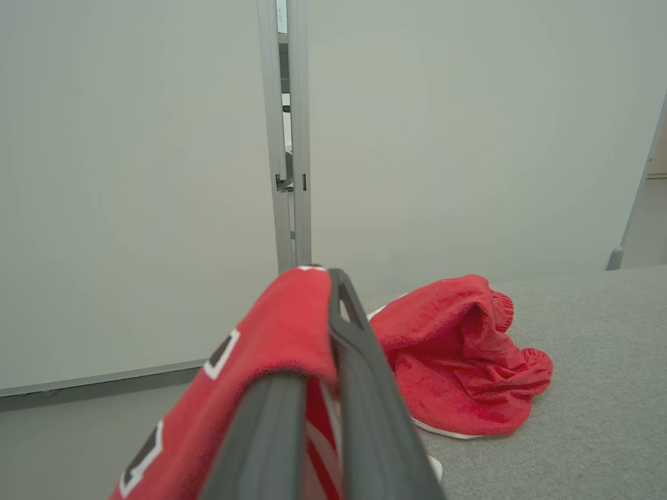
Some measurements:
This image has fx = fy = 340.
| viewer distance to the metal post @ (x=301, y=140) | 0.680 metres. |
| depth reading for pixel (x=549, y=484) | 0.251 metres. |
| pixel (x=130, y=261) or pixel (x=28, y=72) in front | Pixel (x=28, y=72). |
